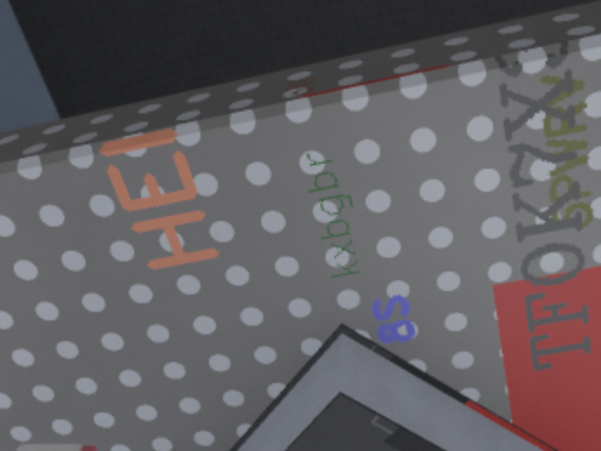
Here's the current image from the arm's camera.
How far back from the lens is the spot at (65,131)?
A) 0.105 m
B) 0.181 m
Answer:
B
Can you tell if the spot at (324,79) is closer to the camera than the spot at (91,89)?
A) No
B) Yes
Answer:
B
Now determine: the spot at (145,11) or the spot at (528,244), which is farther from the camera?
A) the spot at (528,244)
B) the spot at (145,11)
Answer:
B
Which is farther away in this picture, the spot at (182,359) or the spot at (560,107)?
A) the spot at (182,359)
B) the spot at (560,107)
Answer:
A
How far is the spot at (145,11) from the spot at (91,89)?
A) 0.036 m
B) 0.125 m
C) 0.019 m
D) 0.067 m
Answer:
B
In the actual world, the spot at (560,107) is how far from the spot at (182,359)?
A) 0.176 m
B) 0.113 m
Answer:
B
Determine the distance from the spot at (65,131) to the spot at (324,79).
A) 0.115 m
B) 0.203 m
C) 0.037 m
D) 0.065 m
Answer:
D
